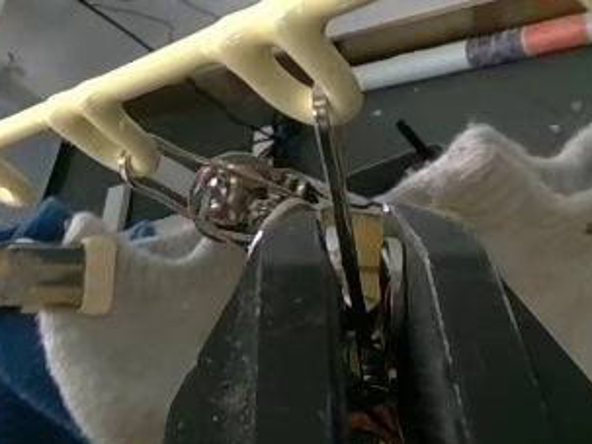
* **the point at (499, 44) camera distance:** 46.1 inches
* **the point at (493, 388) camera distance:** 2.6 inches
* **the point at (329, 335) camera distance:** 2.8 inches
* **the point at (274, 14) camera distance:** 3.8 inches
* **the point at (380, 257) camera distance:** 3.7 inches
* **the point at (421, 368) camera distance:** 3.0 inches
